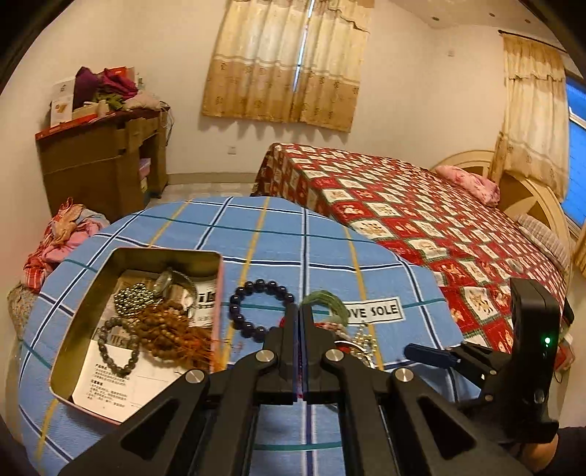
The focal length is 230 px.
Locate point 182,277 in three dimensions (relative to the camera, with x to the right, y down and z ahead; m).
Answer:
(-0.134, 0.029, 0.244)

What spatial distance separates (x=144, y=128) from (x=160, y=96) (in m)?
0.728

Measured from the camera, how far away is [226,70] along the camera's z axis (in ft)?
4.655

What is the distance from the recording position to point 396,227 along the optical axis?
0.501 meters

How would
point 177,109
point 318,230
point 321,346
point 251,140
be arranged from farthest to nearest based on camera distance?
1. point 251,140
2. point 177,109
3. point 318,230
4. point 321,346

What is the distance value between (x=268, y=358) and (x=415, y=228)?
54.5 cm

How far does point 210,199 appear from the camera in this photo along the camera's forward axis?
1.419 ft

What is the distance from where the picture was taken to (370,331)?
0.789ft

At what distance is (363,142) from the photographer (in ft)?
7.382

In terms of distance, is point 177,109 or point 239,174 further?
point 239,174

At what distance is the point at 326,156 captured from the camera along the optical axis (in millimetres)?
1099

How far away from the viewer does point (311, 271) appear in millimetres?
308

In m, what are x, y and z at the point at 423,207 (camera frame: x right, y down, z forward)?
(0.456, -0.160, 0.704)

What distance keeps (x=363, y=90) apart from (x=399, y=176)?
59.03 inches

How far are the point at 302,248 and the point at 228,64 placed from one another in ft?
6.632

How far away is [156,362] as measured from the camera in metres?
0.164

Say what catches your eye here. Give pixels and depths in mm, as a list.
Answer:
- tin [135, 252]: 226 mm

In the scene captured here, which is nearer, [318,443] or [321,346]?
[321,346]
